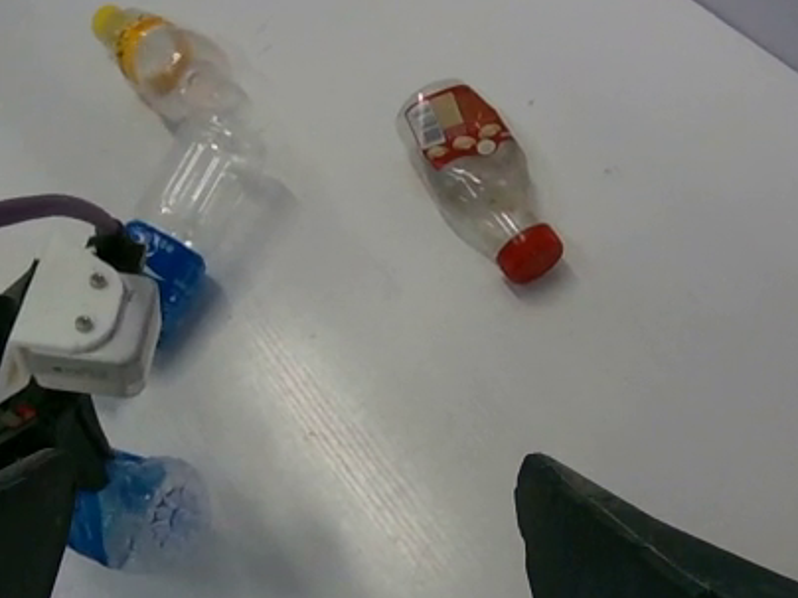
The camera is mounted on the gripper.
| approach-axis distance from fingertips to the red-capped bottle located at (473, 170) (metres) | 0.340 |
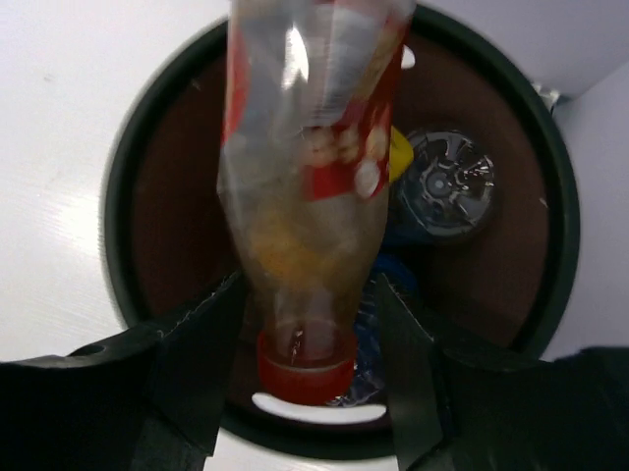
| approach-axis distance from fingertips to the bin located at (123, 196) (metres) | 0.033 |
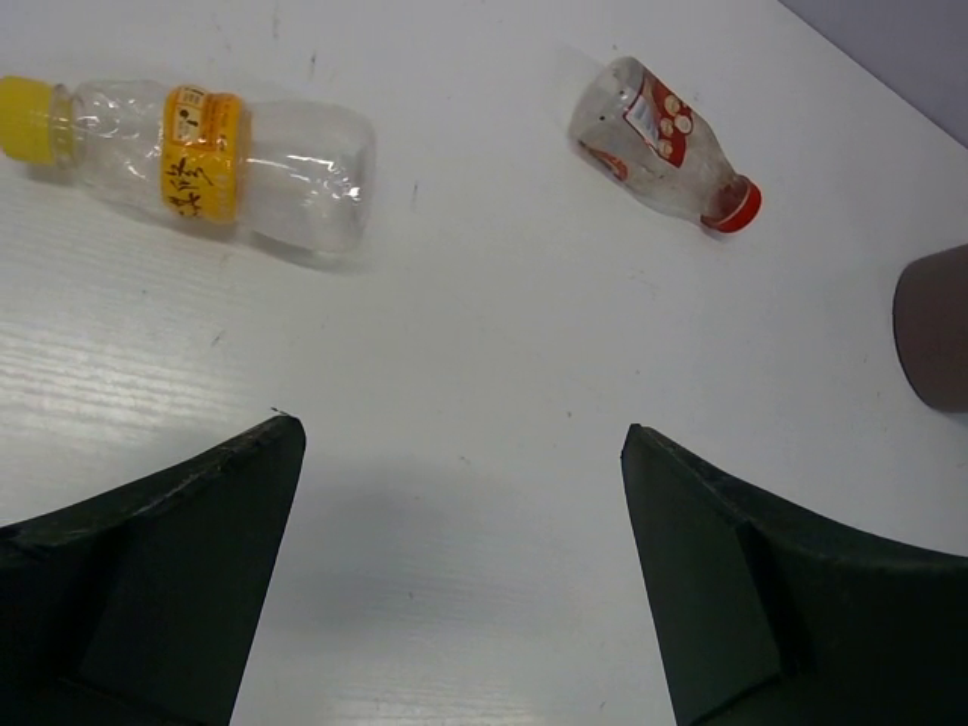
| approach-axis distance from fingertips to the red-capped bottle located at (660, 138) (metres) | 0.269 |
